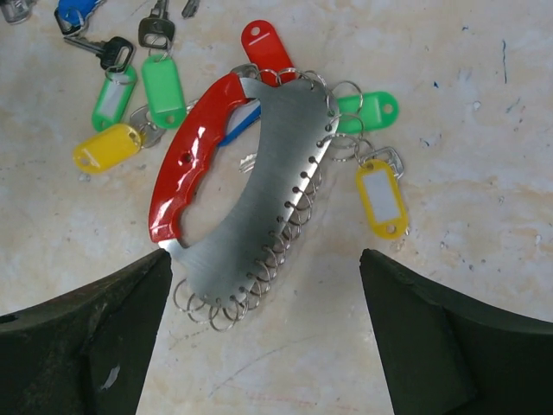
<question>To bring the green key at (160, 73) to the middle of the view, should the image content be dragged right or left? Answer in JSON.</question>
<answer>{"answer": "right"}</answer>
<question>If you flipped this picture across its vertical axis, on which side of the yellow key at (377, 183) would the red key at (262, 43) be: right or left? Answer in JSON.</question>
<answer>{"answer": "right"}</answer>
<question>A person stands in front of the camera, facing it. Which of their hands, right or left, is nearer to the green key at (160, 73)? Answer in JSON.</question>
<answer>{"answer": "right"}</answer>
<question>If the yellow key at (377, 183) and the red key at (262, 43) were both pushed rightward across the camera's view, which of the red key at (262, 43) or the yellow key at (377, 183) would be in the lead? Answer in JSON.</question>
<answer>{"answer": "the yellow key"}</answer>
